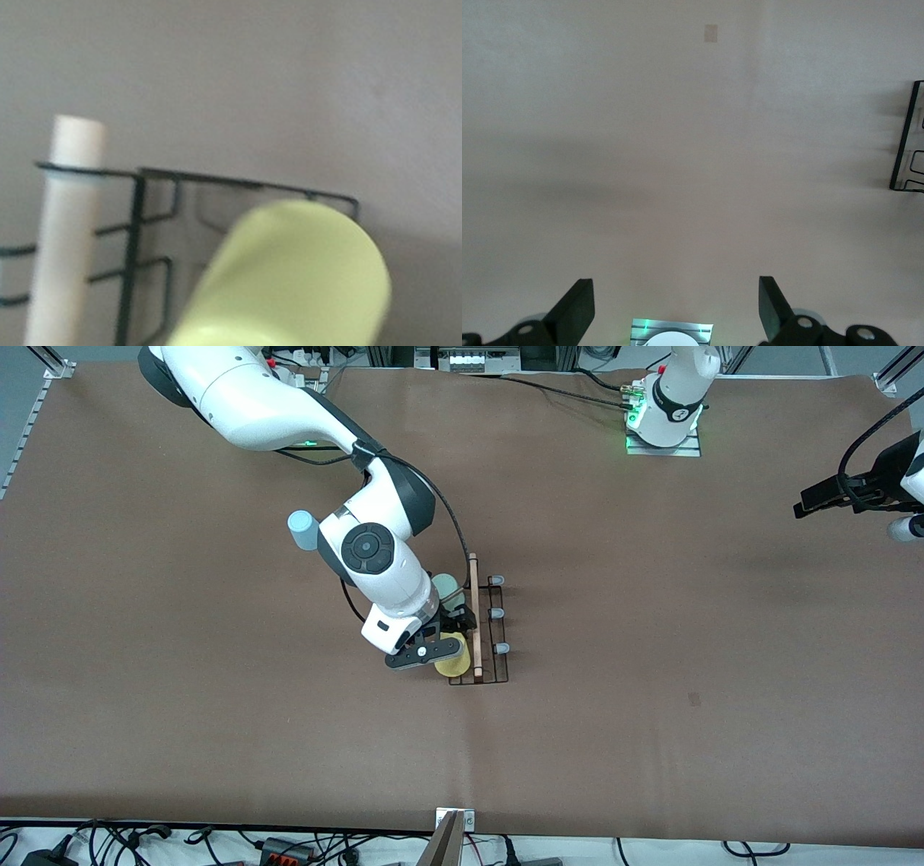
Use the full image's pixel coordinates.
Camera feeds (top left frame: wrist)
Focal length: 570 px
What's the distance from my viewpoint to the yellow cup at (276, 333) in m? No need to be exact. Format: JSON
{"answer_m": 0.15}
Estimate the distance between the camera and the surface at (191, 234). Use m. No need to be exact. Format: JSON
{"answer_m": 0.34}
From this vantage point, how far off is the surface at (348, 153) in m? No need to be exact. Format: JSON
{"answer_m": 0.31}
